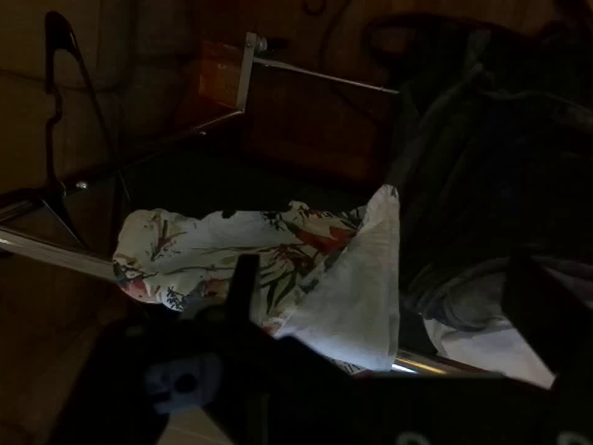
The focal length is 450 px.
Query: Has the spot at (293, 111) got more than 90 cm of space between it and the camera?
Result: yes
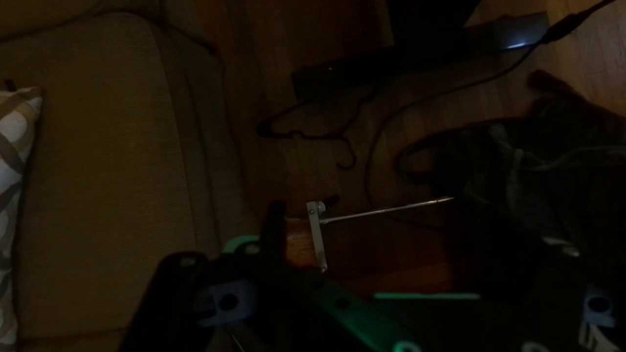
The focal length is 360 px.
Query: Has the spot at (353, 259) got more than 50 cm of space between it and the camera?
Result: yes
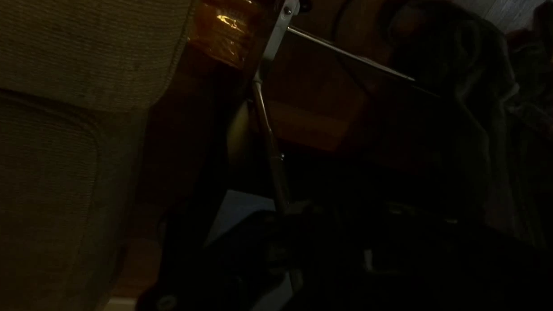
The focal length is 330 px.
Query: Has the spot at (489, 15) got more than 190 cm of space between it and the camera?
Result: no
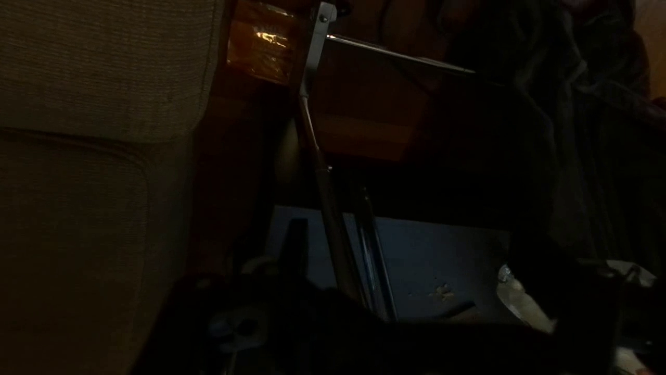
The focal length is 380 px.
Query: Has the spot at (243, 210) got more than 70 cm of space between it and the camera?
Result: yes
